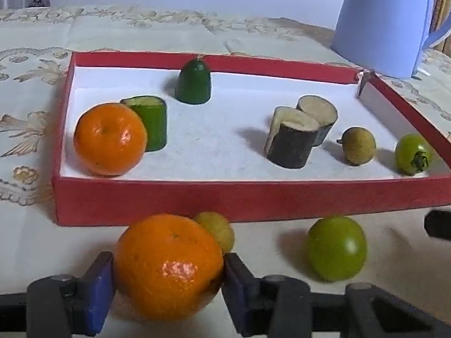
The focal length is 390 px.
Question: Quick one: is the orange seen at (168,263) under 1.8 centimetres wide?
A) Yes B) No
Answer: B)

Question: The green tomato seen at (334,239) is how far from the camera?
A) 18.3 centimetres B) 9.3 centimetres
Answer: A)

